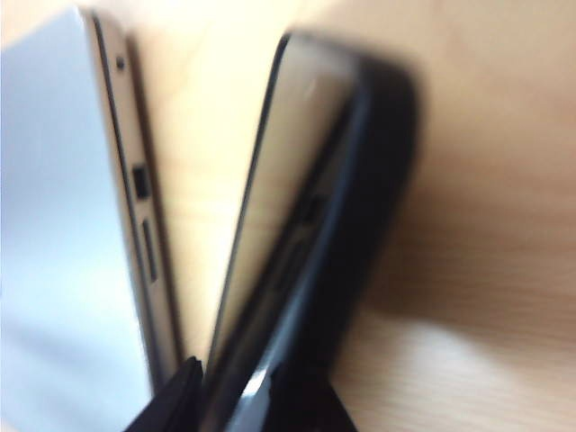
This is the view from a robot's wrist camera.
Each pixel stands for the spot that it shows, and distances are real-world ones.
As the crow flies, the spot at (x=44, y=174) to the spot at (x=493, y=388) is 7.8 inches.
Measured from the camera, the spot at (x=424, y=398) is 4.7 inches away.
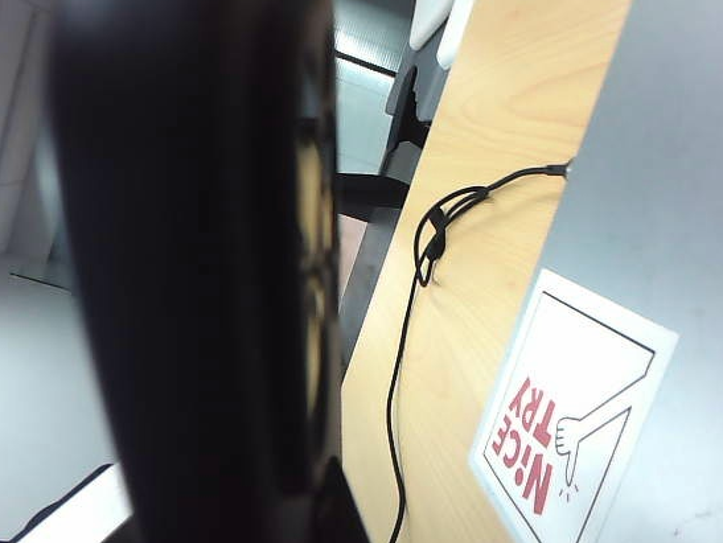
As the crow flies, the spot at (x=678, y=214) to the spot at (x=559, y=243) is 2.6 inches.
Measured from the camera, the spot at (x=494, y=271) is 14.2 inches away.
